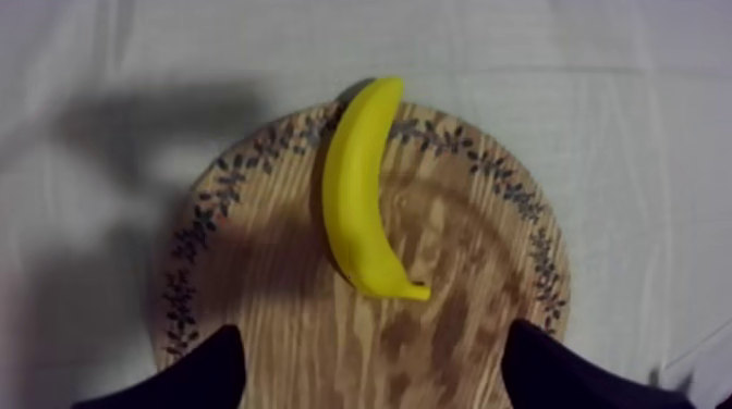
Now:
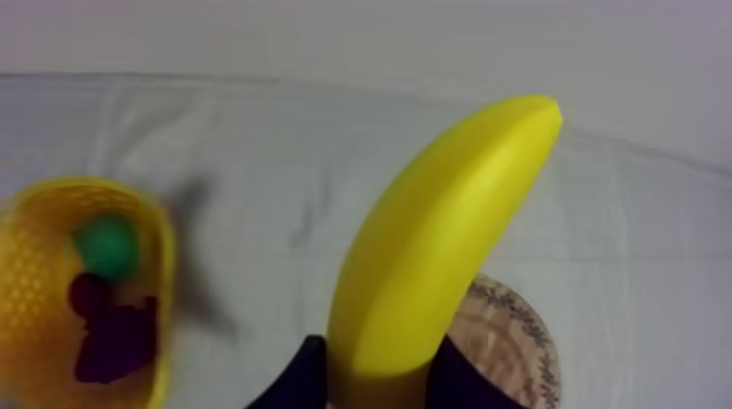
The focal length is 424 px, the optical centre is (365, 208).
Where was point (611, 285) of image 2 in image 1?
[616, 144]
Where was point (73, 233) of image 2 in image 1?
out of view
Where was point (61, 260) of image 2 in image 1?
out of view
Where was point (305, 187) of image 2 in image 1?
[83, 76]
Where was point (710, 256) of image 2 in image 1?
out of view
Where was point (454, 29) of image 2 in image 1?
out of view
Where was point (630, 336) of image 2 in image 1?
[649, 221]
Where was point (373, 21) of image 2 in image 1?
out of view
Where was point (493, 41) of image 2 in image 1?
out of view
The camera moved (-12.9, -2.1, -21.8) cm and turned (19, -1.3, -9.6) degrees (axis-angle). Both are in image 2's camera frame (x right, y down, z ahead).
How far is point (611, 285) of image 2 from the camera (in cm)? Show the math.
Same point in image 1: (616, 144)
Lens distortion: too large to triangulate
Depth by eye: about 58.1 cm
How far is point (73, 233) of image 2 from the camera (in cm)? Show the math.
Same point in image 1: out of view, so can't triangulate
Depth by eye: about 37.3 cm
